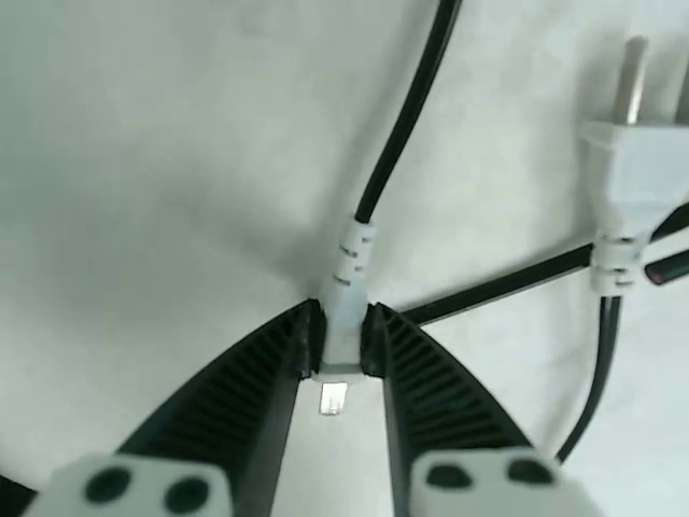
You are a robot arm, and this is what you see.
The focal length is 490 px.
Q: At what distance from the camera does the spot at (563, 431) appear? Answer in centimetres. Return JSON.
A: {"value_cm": 16.3}
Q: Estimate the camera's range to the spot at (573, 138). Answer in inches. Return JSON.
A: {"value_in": 4.4}
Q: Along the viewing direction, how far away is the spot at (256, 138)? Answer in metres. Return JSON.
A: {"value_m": 0.115}
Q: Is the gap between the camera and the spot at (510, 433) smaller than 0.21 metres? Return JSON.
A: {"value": true}
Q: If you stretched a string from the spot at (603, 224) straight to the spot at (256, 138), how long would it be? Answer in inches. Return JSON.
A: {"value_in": 3.3}
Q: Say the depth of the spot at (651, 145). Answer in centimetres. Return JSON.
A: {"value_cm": 10.3}
